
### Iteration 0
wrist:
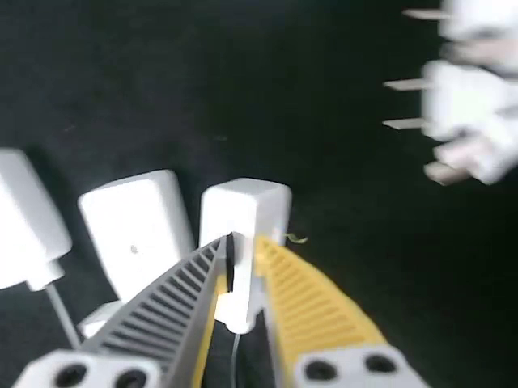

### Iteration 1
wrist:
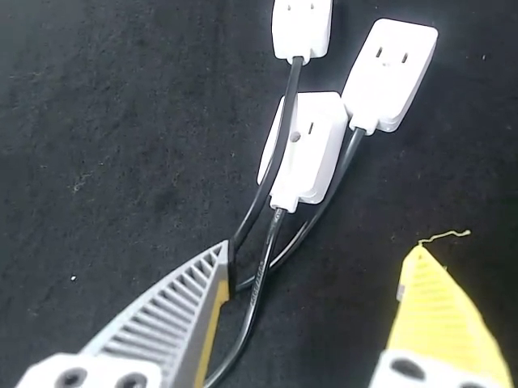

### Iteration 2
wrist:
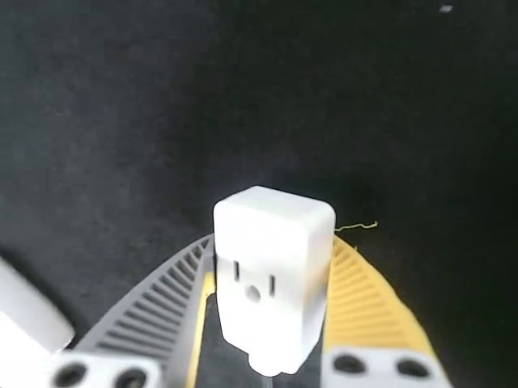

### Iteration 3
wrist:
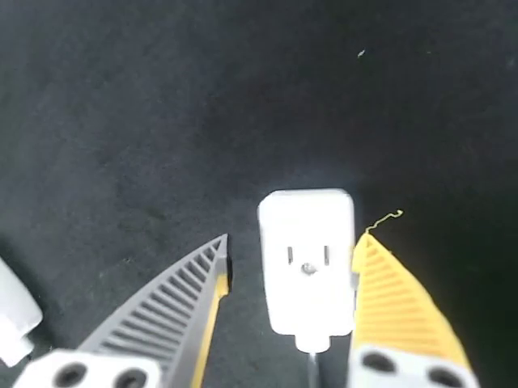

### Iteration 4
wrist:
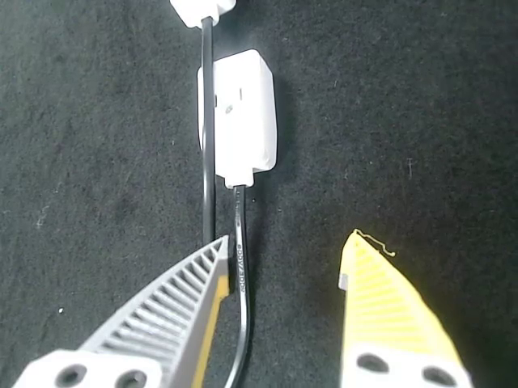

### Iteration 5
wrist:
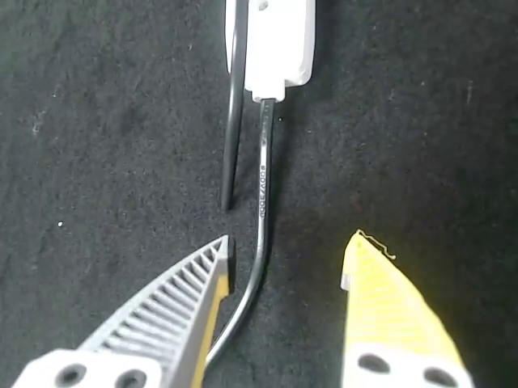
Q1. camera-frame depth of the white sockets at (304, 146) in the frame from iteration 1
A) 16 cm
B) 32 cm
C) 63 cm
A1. A) 16 cm

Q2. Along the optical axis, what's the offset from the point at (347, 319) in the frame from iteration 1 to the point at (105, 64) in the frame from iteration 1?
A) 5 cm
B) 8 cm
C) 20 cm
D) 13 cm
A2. B) 8 cm

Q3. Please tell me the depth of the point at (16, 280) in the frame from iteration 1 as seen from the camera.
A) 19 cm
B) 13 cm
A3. A) 19 cm

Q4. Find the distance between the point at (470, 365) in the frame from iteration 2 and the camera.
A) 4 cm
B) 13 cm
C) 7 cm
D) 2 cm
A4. B) 13 cm

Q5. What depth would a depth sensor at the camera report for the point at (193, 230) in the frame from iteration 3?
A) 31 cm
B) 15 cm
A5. B) 15 cm

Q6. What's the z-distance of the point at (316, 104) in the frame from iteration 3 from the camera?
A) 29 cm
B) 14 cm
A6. B) 14 cm

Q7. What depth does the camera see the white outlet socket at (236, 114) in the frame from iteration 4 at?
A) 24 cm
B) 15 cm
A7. B) 15 cm

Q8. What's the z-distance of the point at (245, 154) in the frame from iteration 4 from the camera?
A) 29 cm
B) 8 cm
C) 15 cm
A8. C) 15 cm

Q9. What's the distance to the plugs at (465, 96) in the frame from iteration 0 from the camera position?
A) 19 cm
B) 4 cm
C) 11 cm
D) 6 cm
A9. C) 11 cm

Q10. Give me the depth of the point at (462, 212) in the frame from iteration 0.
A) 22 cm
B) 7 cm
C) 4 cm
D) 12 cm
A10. D) 12 cm

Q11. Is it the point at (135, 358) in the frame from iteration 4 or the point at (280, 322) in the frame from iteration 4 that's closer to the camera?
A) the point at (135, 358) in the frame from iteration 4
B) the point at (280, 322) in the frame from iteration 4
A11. A) the point at (135, 358) in the frame from iteration 4

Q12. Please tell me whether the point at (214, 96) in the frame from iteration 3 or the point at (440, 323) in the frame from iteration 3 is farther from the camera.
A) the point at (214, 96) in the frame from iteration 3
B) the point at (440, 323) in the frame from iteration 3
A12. A) the point at (214, 96) in the frame from iteration 3

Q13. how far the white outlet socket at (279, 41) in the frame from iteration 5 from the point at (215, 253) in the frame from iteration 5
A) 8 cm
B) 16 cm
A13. A) 8 cm

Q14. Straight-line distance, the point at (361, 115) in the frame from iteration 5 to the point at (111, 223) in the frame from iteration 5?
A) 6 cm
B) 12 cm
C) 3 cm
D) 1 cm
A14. B) 12 cm

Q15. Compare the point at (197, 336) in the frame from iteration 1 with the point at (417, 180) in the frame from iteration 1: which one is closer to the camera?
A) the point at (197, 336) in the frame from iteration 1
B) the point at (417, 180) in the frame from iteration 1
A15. A) the point at (197, 336) in the frame from iteration 1

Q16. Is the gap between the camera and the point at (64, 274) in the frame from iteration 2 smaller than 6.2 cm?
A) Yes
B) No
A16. B) No

